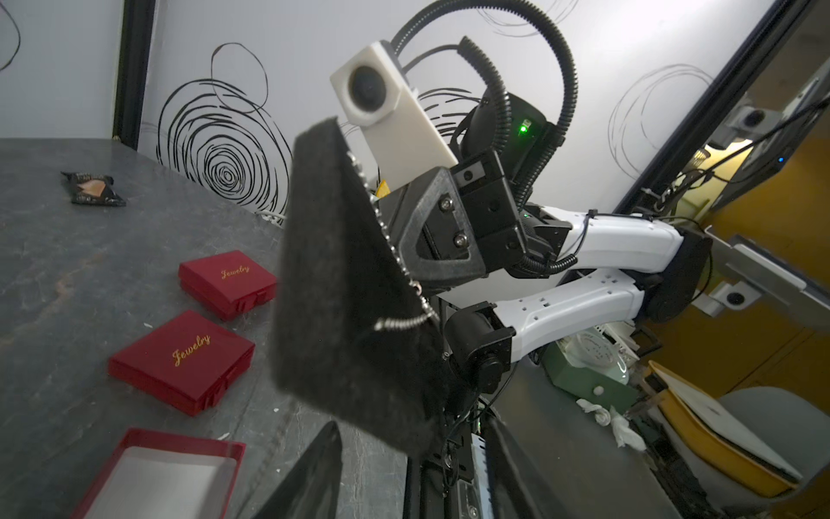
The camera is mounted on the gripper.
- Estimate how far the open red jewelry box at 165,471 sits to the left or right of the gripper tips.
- My estimate is 0.195 m to the left.
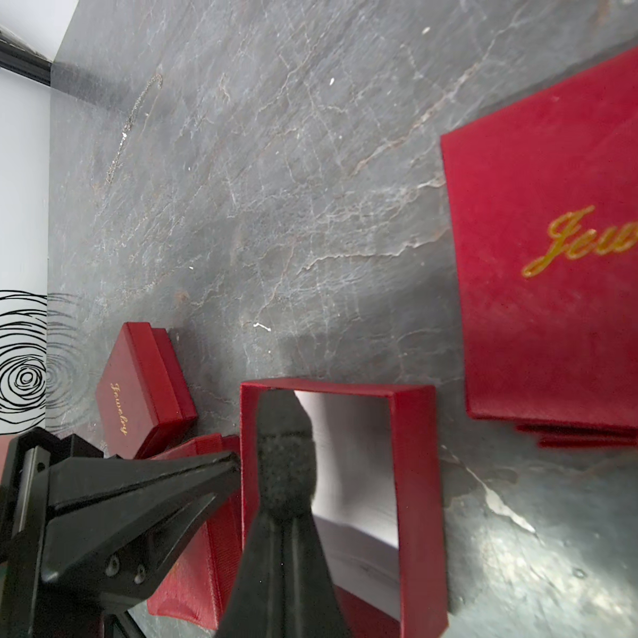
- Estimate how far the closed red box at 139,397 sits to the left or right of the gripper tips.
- My estimate is 0.099 m to the left.
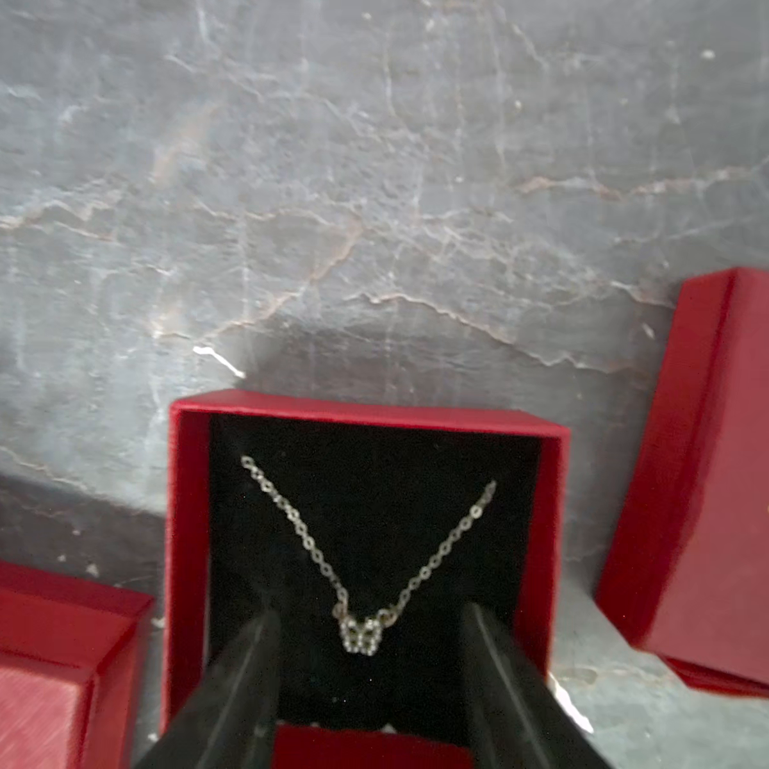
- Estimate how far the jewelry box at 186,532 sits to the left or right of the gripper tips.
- My estimate is 0.043 m to the left.
